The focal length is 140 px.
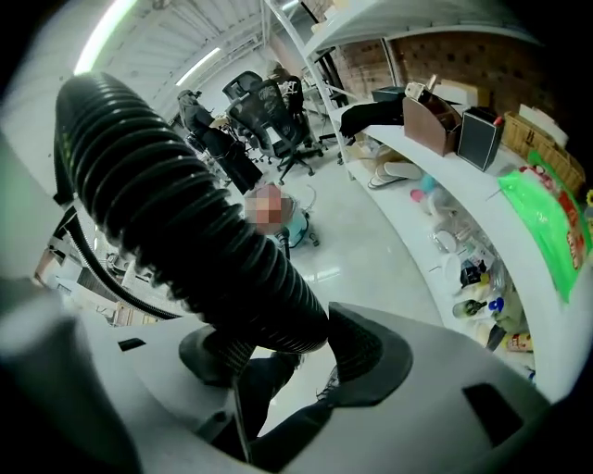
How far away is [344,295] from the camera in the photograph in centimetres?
75.6

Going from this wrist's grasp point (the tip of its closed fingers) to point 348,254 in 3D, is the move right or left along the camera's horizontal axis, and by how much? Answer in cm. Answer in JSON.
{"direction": "right", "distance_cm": 36.0}

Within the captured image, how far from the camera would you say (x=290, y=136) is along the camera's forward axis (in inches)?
46.59

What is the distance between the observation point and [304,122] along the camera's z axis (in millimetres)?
1266

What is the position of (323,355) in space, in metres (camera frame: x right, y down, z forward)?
(0.162, 0.658, 0.623)

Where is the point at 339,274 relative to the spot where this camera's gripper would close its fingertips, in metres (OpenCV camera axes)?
(0.289, 0.192, 0.726)

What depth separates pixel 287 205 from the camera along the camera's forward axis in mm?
815

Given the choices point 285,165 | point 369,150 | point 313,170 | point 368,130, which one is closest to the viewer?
point 368,130

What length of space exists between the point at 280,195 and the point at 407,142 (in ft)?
2.197

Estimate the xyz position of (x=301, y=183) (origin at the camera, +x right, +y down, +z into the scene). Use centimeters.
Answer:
(8.1, -56.7, 149.2)

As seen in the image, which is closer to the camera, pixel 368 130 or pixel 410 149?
pixel 410 149

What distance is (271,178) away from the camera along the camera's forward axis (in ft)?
6.309

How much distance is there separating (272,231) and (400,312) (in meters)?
0.836

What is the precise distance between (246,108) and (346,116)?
3.019 ft

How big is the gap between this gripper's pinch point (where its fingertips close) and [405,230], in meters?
0.770

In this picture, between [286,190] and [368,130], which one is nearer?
[368,130]

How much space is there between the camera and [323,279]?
863mm

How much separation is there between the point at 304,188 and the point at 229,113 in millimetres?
1027

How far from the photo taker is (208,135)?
45.76 inches

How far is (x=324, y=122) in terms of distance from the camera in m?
2.255

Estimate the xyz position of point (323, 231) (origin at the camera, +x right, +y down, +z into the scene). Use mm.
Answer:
(223, -25, 1046)

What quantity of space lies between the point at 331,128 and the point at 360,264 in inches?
91.21

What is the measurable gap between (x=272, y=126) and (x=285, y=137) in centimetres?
15.9

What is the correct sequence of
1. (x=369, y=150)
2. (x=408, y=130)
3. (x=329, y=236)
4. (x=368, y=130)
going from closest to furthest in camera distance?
(x=408, y=130) < (x=368, y=130) < (x=369, y=150) < (x=329, y=236)

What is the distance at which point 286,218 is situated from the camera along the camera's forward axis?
802 millimetres

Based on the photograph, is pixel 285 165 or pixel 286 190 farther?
pixel 285 165

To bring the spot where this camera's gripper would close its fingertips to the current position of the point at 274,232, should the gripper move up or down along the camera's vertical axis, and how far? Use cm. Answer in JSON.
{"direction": "up", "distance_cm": 6.7}
